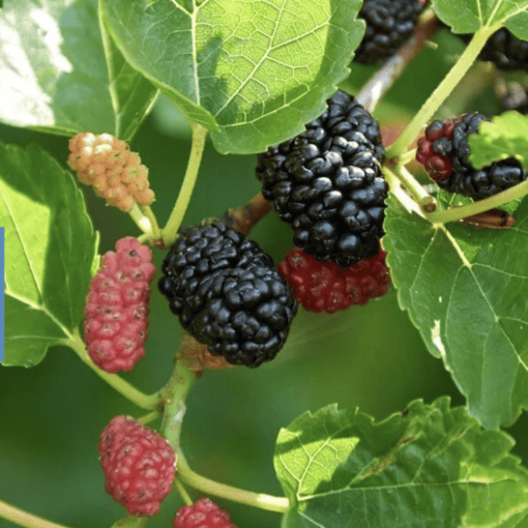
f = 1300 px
Question: Work out how far the twig located at <397, 62> is from the camera's viewpoint.
A) 0.222 m B) 0.407 m
Answer: A

Question: Work out how far the pale yellow unripe mulberry located at <110, 169> is from the camera's viewpoint.
A) 0.090 m B) 0.387 m C) 0.043 m D) 0.186 m
Answer: D

Question: Work out how far the mulberry located at <330, 184> is from the camera's viewpoint.
A) 0.348 m B) 0.180 m
Answer: B

